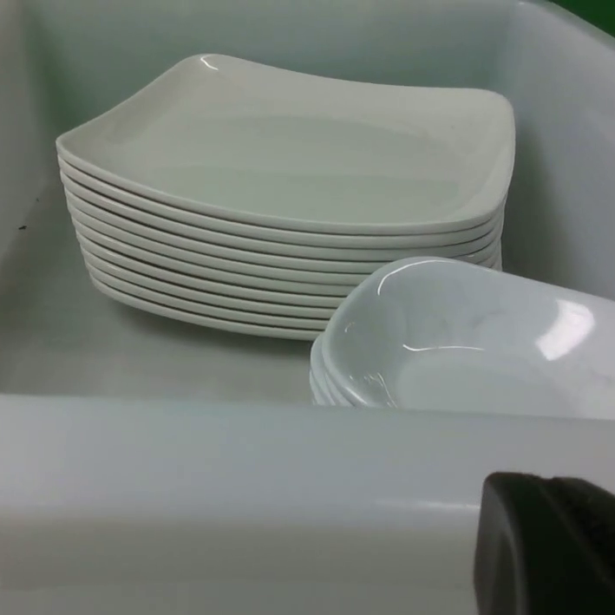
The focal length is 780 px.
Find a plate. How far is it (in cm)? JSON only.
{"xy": [256, 144], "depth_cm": 50.1}
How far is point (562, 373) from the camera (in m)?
0.319
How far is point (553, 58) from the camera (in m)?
0.511
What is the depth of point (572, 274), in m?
0.448
